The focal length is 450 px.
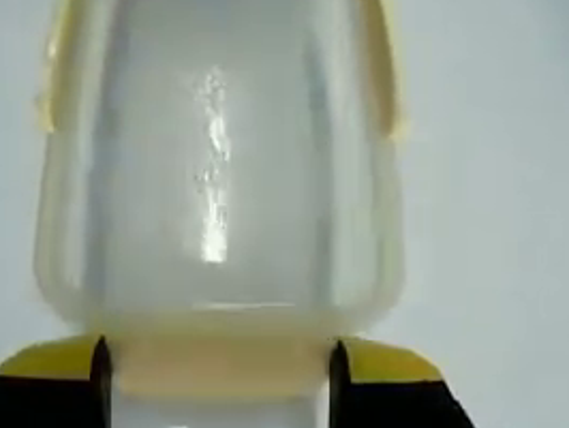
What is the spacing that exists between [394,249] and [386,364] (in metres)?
0.122

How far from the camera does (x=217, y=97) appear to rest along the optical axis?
0.182m

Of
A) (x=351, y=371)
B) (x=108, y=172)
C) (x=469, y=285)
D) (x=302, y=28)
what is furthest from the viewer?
(x=469, y=285)

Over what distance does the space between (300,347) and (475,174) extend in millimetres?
163

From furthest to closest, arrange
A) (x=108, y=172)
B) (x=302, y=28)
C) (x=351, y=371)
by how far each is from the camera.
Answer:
(x=302, y=28)
(x=108, y=172)
(x=351, y=371)

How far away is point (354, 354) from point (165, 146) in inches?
4.47

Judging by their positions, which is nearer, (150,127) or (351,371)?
(351,371)

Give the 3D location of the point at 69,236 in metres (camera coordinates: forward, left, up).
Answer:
(0.165, 0.084, -0.011)

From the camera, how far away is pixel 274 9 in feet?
0.618

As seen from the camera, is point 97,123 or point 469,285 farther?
point 469,285

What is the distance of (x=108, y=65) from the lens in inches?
6.91

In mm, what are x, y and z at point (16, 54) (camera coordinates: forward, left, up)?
(198, 141, 82)

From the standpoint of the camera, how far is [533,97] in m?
0.259

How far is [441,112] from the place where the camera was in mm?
240

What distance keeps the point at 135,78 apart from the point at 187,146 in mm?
38

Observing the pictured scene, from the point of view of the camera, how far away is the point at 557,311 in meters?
0.235

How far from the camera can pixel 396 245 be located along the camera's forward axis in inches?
8.60

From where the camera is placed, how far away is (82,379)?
8.6cm

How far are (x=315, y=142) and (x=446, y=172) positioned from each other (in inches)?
3.47

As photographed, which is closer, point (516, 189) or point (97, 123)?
point (97, 123)

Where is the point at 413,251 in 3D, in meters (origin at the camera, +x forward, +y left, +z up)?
(0.222, -0.065, -0.020)

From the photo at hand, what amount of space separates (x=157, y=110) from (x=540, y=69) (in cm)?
25.2

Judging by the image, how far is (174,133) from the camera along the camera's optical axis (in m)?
0.178
